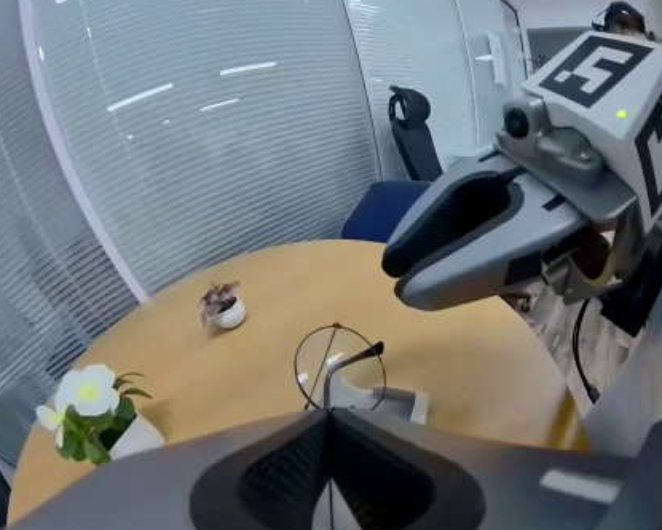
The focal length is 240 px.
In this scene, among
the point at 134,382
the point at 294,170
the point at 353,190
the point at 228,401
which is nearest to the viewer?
the point at 228,401

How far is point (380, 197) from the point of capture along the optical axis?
87.7 cm

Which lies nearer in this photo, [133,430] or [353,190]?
[133,430]

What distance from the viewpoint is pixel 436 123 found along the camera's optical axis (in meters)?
1.299

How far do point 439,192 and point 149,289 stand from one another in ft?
2.784

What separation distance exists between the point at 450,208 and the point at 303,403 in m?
0.258

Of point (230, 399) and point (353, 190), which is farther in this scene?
point (353, 190)

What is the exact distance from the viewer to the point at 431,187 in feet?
0.574

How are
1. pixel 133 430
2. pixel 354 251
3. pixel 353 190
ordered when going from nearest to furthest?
pixel 133 430
pixel 354 251
pixel 353 190

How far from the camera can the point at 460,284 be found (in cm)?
11.1

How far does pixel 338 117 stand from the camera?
0.924 metres

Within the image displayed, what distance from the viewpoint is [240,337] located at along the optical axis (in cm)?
39.6

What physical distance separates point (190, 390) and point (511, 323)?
0.488 metres

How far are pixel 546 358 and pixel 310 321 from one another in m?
0.347

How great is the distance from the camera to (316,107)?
858 mm

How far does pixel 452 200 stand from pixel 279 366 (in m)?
0.298

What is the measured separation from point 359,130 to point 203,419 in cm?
112.9

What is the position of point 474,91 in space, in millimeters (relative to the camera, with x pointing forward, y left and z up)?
(1474, -1060, 1325)

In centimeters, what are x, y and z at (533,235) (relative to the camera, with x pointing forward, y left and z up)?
(9.3, -9.4, 1.6)

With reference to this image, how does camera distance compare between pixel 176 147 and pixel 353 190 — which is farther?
pixel 353 190

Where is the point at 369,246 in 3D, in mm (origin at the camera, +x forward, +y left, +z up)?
(590, -94, 46)

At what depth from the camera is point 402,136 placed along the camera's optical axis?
0.858 m

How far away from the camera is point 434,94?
1.228m
